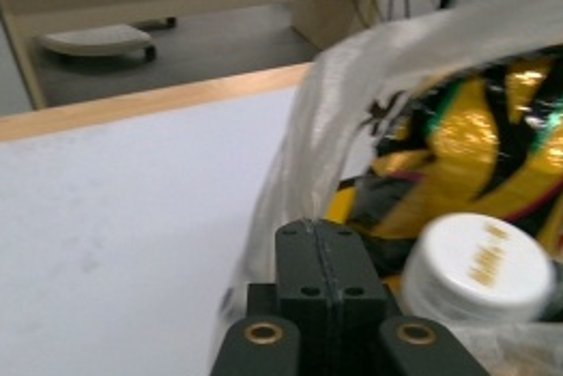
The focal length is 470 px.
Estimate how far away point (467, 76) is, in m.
0.13
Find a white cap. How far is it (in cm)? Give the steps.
Pixel: (478, 265)
Edges: (405, 269), (555, 269)
Apparent span = 555 − 405 = 150 px
Real span ≈ 3.4 cm
Depth = focal length × real span ÷ apparent span = 470 × 3.4 ÷ 150 = 10.7 cm
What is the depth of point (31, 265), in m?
0.32
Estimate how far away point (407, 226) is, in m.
0.13
